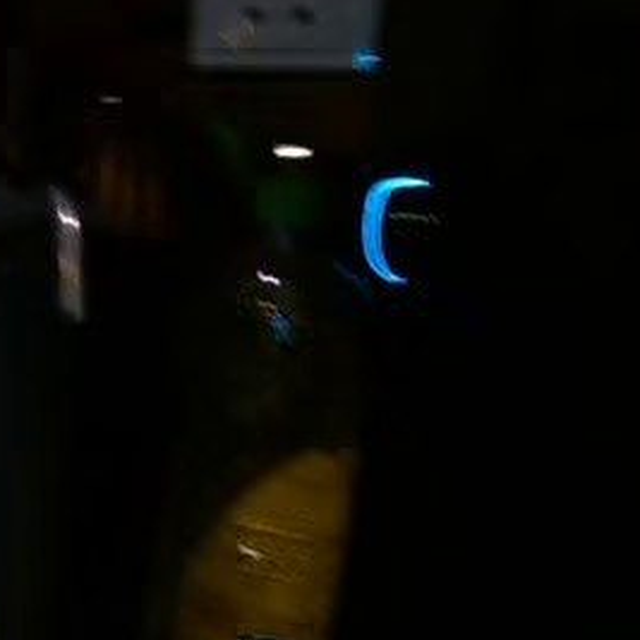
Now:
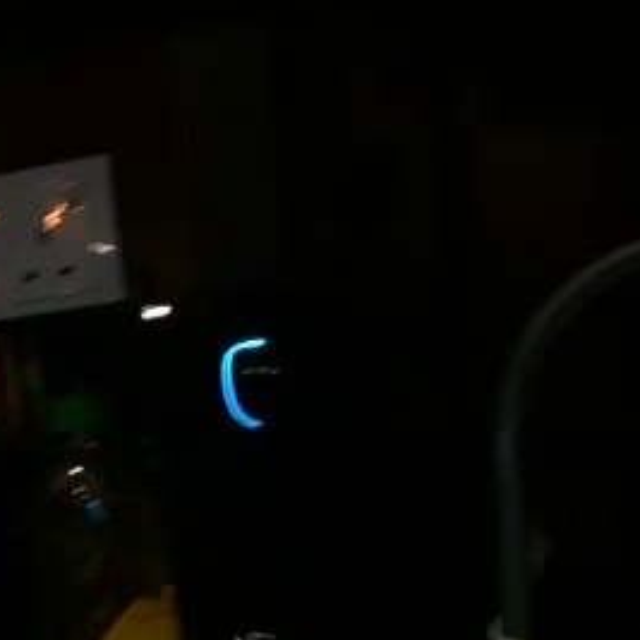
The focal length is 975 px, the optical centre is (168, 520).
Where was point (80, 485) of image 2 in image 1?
[267, 298]
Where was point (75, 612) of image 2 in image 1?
[219, 458]
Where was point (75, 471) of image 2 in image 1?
[265, 278]
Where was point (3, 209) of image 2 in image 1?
out of view
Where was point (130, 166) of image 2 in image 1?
out of view
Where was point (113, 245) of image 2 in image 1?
out of view
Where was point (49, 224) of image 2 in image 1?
out of view
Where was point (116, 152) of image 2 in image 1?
out of view
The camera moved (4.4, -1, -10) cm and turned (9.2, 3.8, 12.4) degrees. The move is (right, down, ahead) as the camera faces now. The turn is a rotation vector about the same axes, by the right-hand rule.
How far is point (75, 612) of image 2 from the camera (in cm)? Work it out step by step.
Same point in image 1: (219, 458)
Lens distortion: small
With the camera's turn undone = (219, 458) rotated by (-9.2, -3.8, -12.4) degrees = (157, 611)
Disparity in x = 157 - 75 = 82 px
Pixels from centre = 157 - 168 = -11 px
Depth = (focal length × move right - pixels from centre × move ahead) / disparity = (975 × 4.4 - (-11) × (-10)) / 82 = (4290 - 110) / 82 = 4180 / 82 = 51.0 cm
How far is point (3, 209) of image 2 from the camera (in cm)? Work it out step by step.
Same point in image 1: out of view, so can't triangulate
Estimated depth ≈ 55.6 cm
